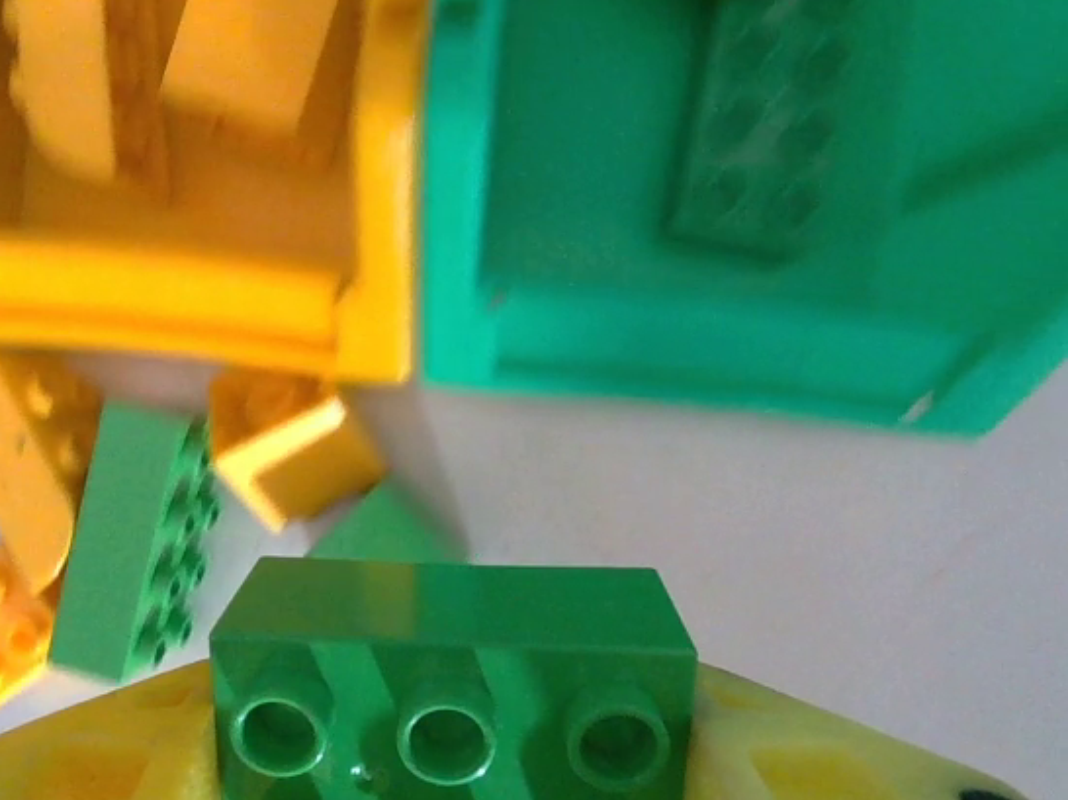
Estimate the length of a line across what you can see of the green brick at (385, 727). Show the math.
Actual size ≈ 4.7 cm
Edges: (215, 726), (688, 731)
Size in pixels = √((688 − 215)² + (731 − 726)²) = 473 px
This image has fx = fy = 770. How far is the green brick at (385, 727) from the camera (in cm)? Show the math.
Depth = focal length × actual size ÷ size in pixels = 770 × 4.7 ÷ 473 = 7.7 cm
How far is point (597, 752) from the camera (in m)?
0.076
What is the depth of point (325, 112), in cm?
17.6
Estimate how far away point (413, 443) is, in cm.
20.0
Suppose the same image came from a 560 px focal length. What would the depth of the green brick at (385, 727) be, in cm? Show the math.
Depth = focal length × actual size ÷ size in pixels = 560 × 4.7 ÷ 473 = 5.6 cm
